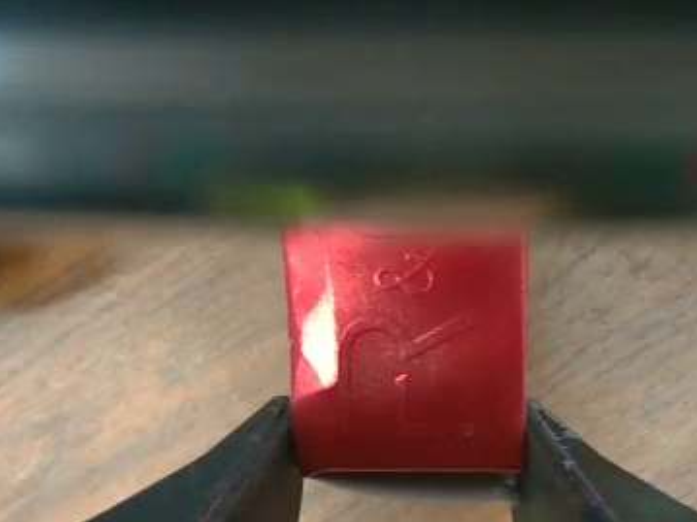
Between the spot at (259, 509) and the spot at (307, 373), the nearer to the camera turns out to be the spot at (259, 509).
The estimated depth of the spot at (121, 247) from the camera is twenty-one centimetres.
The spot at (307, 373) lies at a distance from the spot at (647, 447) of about eleven centimetres.
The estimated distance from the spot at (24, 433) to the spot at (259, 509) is fourteen centimetres.
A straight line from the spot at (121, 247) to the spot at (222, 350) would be four centimetres long.
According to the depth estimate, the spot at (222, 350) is twenty-one centimetres from the camera.
